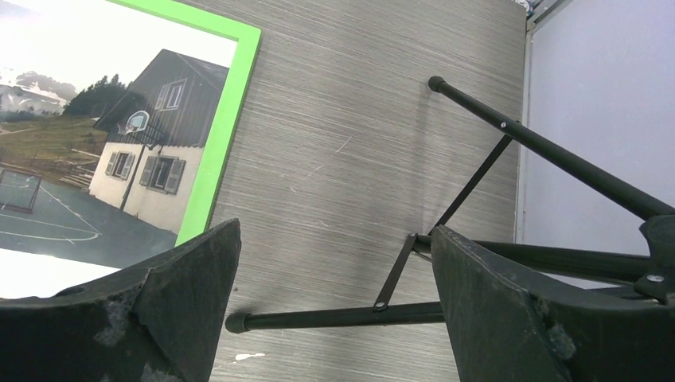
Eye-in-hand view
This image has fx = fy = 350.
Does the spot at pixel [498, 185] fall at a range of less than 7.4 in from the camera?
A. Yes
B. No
B. No

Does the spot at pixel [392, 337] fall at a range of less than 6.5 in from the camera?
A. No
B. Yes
A. No

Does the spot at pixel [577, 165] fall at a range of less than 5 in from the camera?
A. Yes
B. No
B. No

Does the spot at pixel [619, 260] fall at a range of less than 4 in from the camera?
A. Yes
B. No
B. No

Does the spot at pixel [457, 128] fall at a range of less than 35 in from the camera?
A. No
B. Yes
B. Yes

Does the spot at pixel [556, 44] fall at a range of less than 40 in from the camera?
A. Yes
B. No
A. Yes

